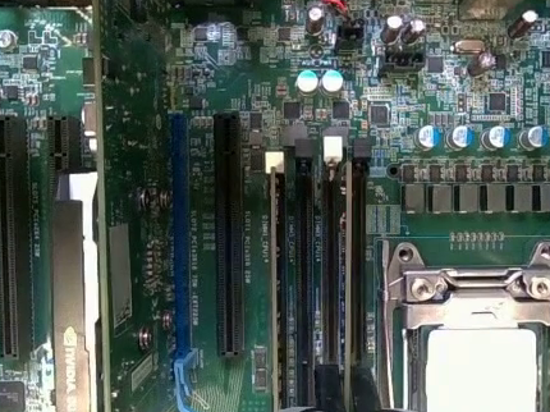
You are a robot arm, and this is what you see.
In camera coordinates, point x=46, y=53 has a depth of 0.198 m.
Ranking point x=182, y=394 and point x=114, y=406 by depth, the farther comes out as point x=182, y=394.
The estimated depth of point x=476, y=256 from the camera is 0.190 m.
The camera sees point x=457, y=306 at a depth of 0.186 m.
